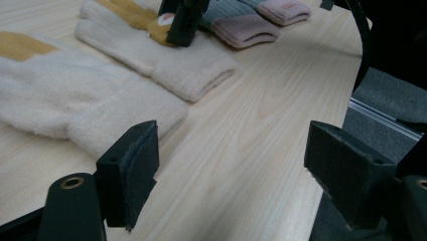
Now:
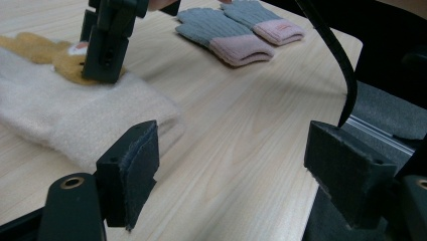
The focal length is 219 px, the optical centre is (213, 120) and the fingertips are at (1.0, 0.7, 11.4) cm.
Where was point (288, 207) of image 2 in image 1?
[297, 195]
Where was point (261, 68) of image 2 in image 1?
[266, 50]
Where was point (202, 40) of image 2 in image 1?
[203, 21]
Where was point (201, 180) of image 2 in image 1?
[206, 168]
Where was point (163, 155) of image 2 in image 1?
[164, 142]
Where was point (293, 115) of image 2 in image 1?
[301, 99]
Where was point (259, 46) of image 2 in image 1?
[263, 26]
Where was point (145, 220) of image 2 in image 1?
[147, 212]
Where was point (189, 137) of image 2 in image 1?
[192, 123]
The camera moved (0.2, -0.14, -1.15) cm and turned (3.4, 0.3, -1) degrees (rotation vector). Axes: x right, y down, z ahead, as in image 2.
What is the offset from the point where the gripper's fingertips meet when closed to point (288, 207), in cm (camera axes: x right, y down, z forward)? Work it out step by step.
In image 1: (297, 195)
Lens distortion: small
Without the rotation = (297, 195) rotated by (-3.4, -0.3, 1) degrees = (296, 211)
Parallax in x = 296 - 288 = 8 px, too small to triangulate
Estimated depth ~ 16.5 cm
Right of the camera = (x - centre x) * depth / focal length = (288 - 213) * 16.5 / 219 = 5.7 cm
Down from the camera = (y - centre y) * depth / focal length = (207 - 120) * 16.5 / 219 = 6.6 cm
From the fingertips = (right, down, depth) - fingertips = (5.7, 6.6, 16.5) - (1.0, 0.7, 11.4) = (4.7, 5.9, 5.1) cm
Would closing now pinch that exact spot? no
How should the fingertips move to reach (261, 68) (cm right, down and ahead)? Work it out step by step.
In image 1: (266, 50)
Lens distortion: small
Without the rotation = (266, 50) rotated by (-3.4, -0.3, 1) degrees = (265, 65)
Parallax in x = 265 - 261 = 4 px, too small to triangulate
Estimated depth ~ 28.7 cm
Right of the camera = (x - centre x) * depth / focal length = (261 - 213) * 28.7 / 219 = 6.3 cm
Down from the camera = (y - centre y) * depth / focal length = (68 - 120) * 28.7 / 219 = -6.8 cm
From the fingertips = (right, down, depth) - fingertips = (6.3, -6.8, 28.7) - (1.0, 0.7, 11.4) = (5.3, -7.5, 17.3) cm
Would closing now pinch that exact spot? no
